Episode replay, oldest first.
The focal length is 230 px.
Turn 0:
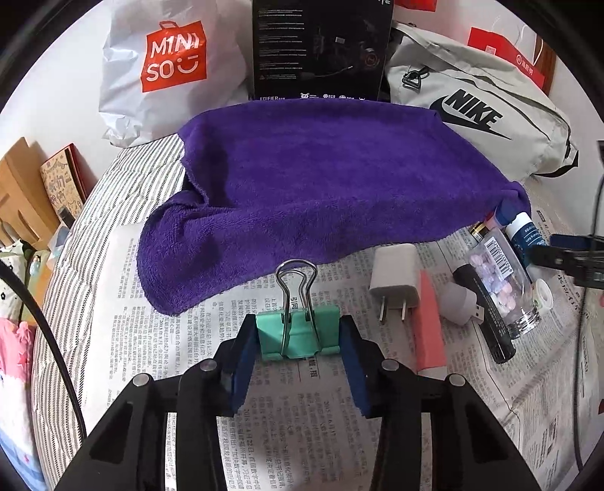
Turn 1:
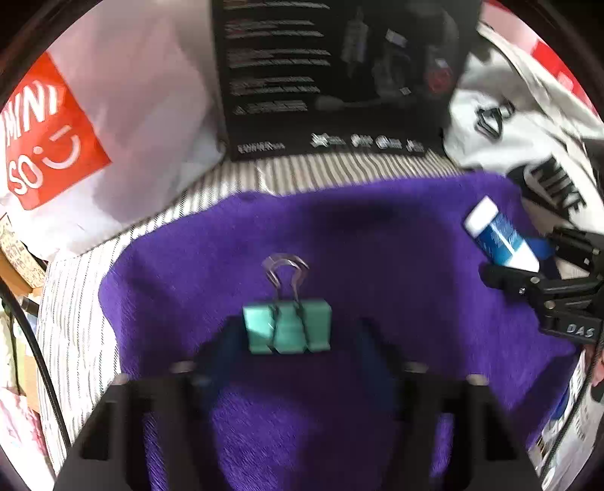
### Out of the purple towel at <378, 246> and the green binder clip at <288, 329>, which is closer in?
The green binder clip

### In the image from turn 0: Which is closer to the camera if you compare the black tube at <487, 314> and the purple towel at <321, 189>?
The black tube

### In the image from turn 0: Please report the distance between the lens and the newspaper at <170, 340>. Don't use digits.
One hundred thirteen millimetres

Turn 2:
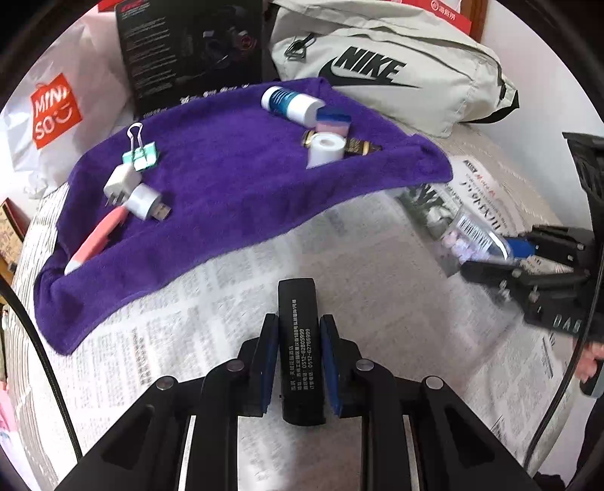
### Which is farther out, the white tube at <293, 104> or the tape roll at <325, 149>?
The white tube

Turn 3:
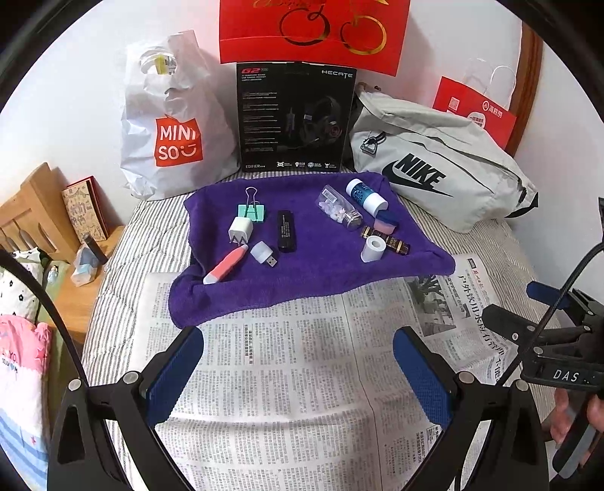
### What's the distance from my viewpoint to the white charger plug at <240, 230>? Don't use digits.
Three hundred four millimetres

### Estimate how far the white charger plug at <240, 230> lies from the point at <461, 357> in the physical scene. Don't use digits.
Three hundred forty-one millimetres

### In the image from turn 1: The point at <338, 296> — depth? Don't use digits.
One hundred thirty-one millimetres

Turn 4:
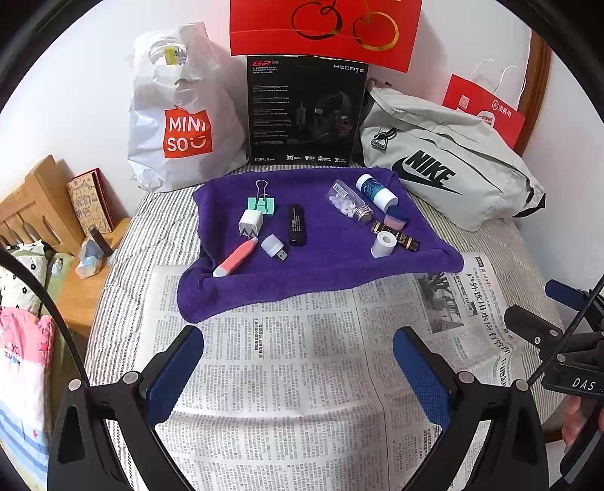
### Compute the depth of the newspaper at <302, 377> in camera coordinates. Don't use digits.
Two hundred seventeen millimetres

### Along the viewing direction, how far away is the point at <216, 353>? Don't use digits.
Two hundred twenty-five millimetres

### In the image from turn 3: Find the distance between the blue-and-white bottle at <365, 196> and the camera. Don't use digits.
Three hundred sixty-two millimetres

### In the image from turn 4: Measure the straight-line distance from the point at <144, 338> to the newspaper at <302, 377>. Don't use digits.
One hundred ninety-two millimetres

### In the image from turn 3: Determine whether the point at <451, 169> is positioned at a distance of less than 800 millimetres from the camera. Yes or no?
Yes

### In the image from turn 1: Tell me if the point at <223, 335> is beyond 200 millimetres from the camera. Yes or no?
No

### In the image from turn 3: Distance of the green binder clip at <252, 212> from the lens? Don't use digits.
Three hundred forty-six millimetres

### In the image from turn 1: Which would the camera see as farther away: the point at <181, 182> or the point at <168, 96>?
The point at <181, 182>

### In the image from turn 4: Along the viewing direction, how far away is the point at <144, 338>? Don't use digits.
Two hundred twenty-five millimetres

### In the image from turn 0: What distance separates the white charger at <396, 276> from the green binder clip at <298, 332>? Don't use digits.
Fifty-eight millimetres

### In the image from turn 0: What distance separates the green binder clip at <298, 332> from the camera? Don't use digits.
One hundred seven millimetres

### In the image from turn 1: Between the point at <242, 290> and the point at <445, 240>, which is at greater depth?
The point at <445, 240>

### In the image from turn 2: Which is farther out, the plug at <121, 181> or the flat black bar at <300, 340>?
The plug

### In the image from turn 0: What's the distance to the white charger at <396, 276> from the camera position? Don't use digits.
One hundred thirteen millimetres

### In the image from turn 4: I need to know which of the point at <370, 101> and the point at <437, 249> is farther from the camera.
The point at <370, 101>

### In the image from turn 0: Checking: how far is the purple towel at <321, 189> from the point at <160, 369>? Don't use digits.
One hundred seventy-one millimetres

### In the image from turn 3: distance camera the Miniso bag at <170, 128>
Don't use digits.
Two hundred seventy-eight millimetres

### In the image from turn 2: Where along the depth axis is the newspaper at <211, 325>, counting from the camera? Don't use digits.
One hundred twenty-five millimetres

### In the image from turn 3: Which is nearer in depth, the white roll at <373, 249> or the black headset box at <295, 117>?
The white roll

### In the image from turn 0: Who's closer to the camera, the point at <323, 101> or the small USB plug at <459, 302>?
The small USB plug at <459, 302>

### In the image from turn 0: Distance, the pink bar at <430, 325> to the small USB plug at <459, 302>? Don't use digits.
Twenty-four millimetres

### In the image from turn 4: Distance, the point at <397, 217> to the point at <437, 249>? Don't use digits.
Seventy-eight millimetres

